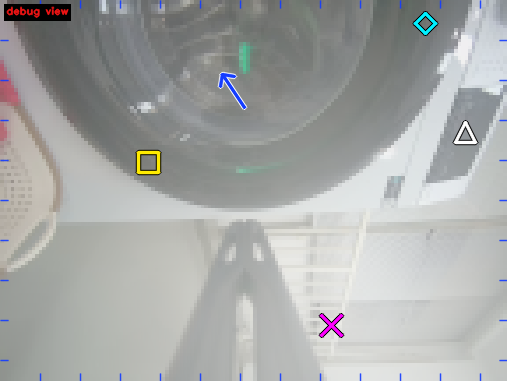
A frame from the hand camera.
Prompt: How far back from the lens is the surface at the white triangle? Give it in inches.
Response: 19.1

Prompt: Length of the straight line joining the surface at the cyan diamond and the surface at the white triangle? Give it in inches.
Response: 11.6

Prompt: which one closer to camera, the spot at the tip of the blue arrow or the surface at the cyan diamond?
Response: surface at the cyan diamond

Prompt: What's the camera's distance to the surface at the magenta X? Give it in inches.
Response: 81.6

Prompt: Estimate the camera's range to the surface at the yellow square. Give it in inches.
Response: 15.7

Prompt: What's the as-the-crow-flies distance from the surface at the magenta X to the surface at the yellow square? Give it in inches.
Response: 86.6

